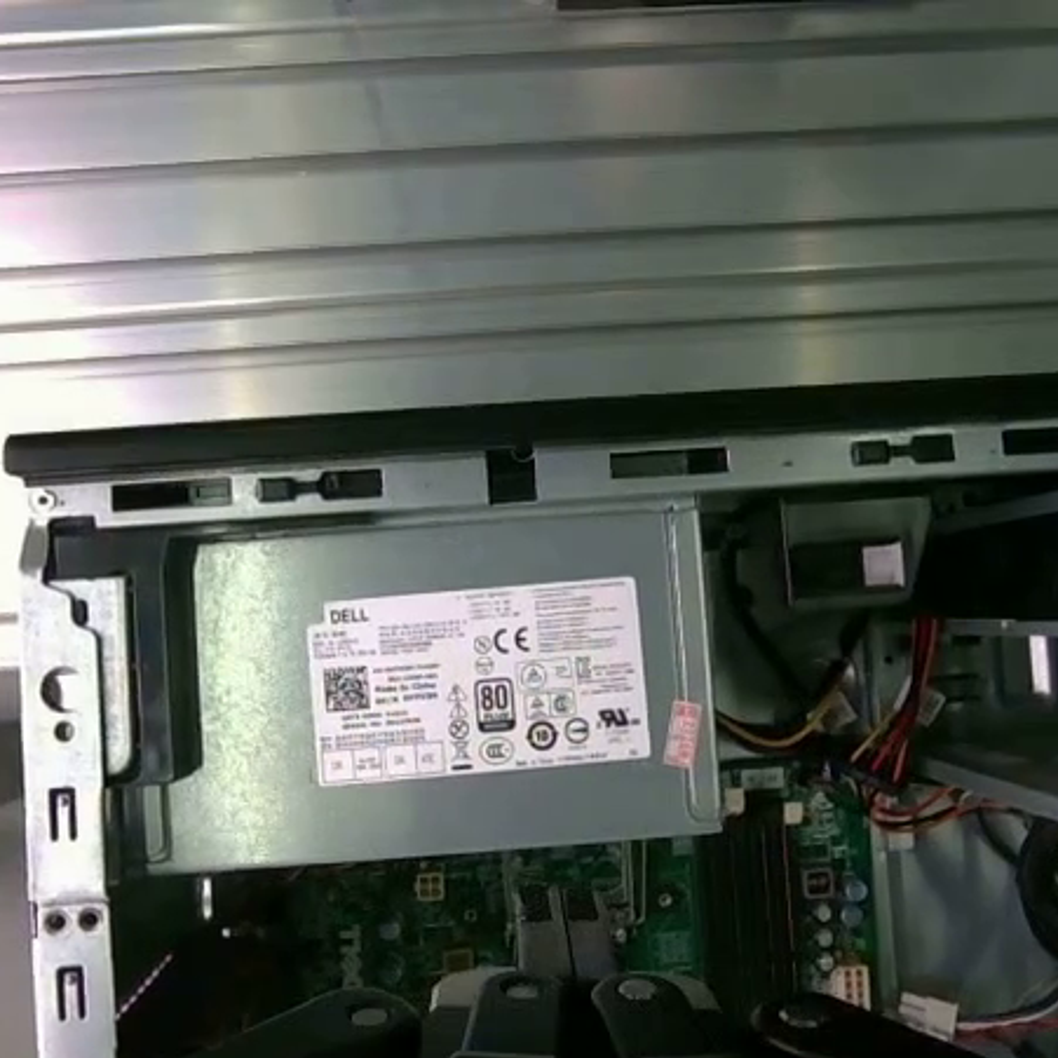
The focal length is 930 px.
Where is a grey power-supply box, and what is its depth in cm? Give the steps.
Location: (475, 681)
Edges: (200, 704), (710, 666)
Apparent size = √((710 - 200)² + (704 - 666)²) = 511 px
Actual size ≈ 11.9 cm
Depth = focal length × actual size / apparent size = 930 × 11.9 / 511 = 21.7 cm
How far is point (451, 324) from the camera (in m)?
0.381
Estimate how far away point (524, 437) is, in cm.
20.8
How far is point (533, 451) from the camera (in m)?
0.209
